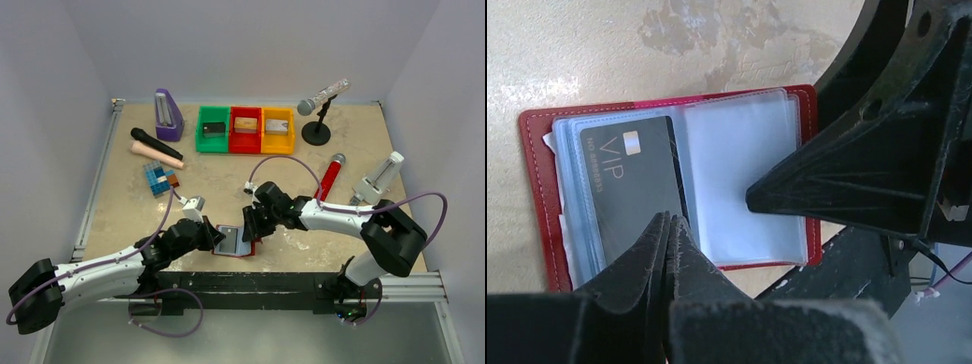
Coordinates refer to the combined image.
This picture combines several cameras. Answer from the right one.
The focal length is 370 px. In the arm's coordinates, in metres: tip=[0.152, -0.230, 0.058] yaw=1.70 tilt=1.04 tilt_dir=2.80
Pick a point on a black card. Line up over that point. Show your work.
Black card: at (632, 182)
Spot straight below the gripper: (627, 215)
Gap right in the picture ≈ 0.003 m
Gap up in the picture ≈ 0.016 m
Picture right, in the arm's axes = (cos(yaw), sin(yaw)) = (cos(1.70), sin(1.70)) = (-0.129, 0.992)
Picture up, in the arm's axes = (-sin(yaw), cos(yaw)) = (-0.992, -0.129)
Move = gap right * picture right + gap up * picture up = 0.003 * (-0.129, 0.992) + 0.016 * (-0.992, -0.129) = (-0.016, 0.001) m
New position = tip + move = (0.152, -0.230) + (-0.016, 0.001) = (0.136, -0.229) m
Distance to move = sqrt((-0.016)^2 + 0.001^2) = 0.016 m
Lined up already (within 0.02 m)? 0.016 < 0.02, so yes
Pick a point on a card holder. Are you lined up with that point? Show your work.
Card holder: at (536, 189)
Spot straight below the gripper: (627, 215)
Gap right in the picture ≈ -0.040 m
Gap up in the picture ≈ 0.012 m
Picture right, in the arm's axes = (cos(yaw), sin(yaw)) = (cos(1.70), sin(1.70)) = (-0.129, 0.992)
Picture up, in the arm's axes = (-sin(yaw), cos(yaw)) = (-0.992, -0.129)
Move = gap right * picture right + gap up * picture up = -0.040 * (-0.129, 0.992) + 0.012 * (-0.992, -0.129) = (-0.007, -0.041) m
New position = tip + move = (0.152, -0.230) + (-0.007, -0.041) = (0.145, -0.271) m
Distance to move = sqrt((-0.007)^2 + (-0.041)^2) = 0.042 m
Lined up (within 0.02 m)? 0.042 >= 0.02, so no
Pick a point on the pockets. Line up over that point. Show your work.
Pockets: at (740, 171)
Spot straight below the gripper: (627, 215)
Gap right in the picture ≈ 0.057 m
Gap up in the picture ≈ 0.022 m
Picture right, in the arm's axes = (cos(yaw), sin(yaw)) = (cos(1.70), sin(1.70)) = (-0.129, 0.992)
Picture up, in the arm's axes = (-sin(yaw), cos(yaw)) = (-0.992, -0.129)
Move = gap right * picture right + gap up * picture up = 0.057 * (-0.129, 0.992) + 0.022 * (-0.992, -0.129) = (-0.029, 0.054) m
New position = tip + move = (0.152, -0.230) + (-0.029, 0.054) = (0.123, -0.176) m
Distance to move = sqrt((-0.029)^2 + 0.054^2) = 0.061 m
Lined up already (within 0.02 m)? 0.061 >= 0.02, so no
